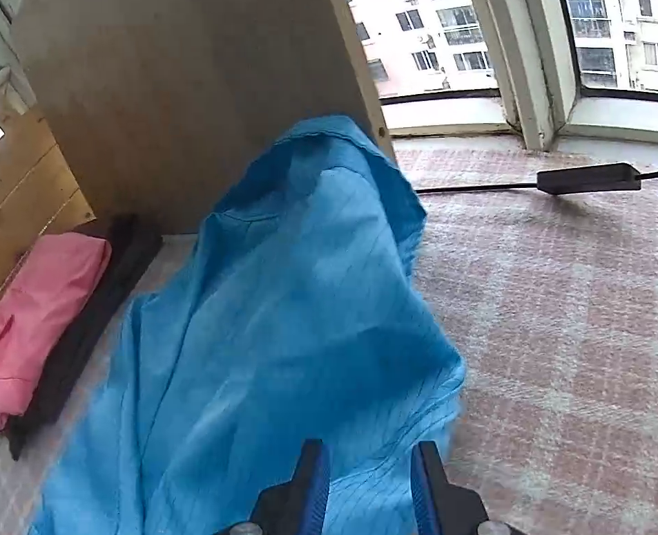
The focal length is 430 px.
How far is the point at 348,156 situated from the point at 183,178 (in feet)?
0.711

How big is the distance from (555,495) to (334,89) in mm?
244

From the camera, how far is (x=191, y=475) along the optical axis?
198 millimetres

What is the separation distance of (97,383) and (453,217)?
0.357 meters

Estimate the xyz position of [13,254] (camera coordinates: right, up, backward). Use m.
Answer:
(-0.513, 0.047, -0.552)

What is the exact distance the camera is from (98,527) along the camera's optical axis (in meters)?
0.217

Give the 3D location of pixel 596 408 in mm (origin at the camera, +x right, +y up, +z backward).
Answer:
(122, -61, -159)

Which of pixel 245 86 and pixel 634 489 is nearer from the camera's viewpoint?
pixel 634 489

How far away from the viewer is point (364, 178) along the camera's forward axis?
0.221 m

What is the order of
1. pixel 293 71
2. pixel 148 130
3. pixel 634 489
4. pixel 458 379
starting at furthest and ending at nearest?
pixel 148 130 > pixel 293 71 > pixel 458 379 > pixel 634 489

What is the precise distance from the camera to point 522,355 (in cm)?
19.6

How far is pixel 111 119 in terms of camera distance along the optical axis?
38.6 centimetres

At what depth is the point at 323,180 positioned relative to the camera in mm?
216

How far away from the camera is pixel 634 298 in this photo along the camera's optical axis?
18.5cm

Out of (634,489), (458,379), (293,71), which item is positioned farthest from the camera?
(293,71)

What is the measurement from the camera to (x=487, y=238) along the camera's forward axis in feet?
0.865

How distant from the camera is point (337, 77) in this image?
9.30 inches

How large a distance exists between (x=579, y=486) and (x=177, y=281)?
0.316 metres

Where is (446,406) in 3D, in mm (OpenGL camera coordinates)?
(52, -62, -178)

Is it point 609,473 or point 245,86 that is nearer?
point 609,473

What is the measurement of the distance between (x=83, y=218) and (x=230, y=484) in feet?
2.068

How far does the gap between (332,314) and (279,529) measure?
0.120 meters

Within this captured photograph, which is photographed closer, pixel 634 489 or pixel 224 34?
pixel 634 489
